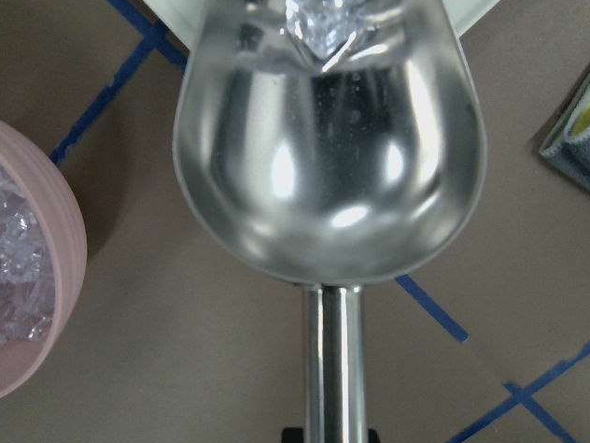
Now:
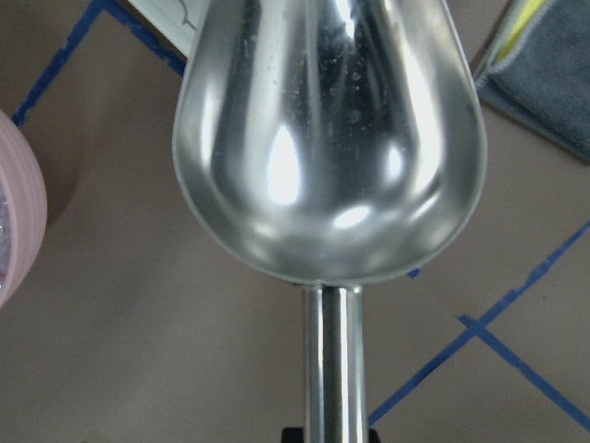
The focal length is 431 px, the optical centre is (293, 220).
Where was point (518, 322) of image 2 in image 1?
[566, 393]
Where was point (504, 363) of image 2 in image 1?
[547, 432]
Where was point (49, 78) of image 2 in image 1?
[93, 115]
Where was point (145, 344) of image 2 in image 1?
[174, 389]
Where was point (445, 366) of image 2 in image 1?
[485, 432]
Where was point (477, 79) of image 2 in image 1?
[550, 146]
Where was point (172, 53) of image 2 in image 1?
hidden
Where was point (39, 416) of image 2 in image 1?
out of view
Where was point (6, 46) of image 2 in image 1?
[49, 79]
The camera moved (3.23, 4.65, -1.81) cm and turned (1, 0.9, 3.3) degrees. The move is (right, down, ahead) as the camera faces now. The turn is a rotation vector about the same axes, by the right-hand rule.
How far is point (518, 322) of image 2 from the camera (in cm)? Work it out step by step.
Match in image 1: (566, 393)
Lens distortion: small
Without the rotation = (566, 393) rotated by (-1, -0.9, -3.3) degrees = (568, 384)
Disparity in y = 384 - 322 = 62 px
Pixels from centre = 384 - 220 = 164 px
Depth = (focal length * move down - pixels from centre * move ahead) / disparity = (431 * 4.65 - 164 * (-1.81)) / 62 = (2004.15 - (-296.84)) / 62 = 2300.99 / 62 = 37.1 cm
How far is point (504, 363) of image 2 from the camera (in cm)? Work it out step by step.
Match in image 1: (547, 432)
Lens distortion: small
Without the rotation = (547, 432) rotated by (-1, -0.9, -3.3) degrees = (552, 425)
Disparity in y = 425 - 363 = 62 px
Pixels from centre = 425 - 220 = 205 px
Depth = (focal length * move down - pixels from centre * move ahead) / disparity = (431 * 4.65 - 205 * (-1.81)) / 62 = (2004.15 - (-371.05)) / 62 = 2375.2 / 62 = 38.3 cm
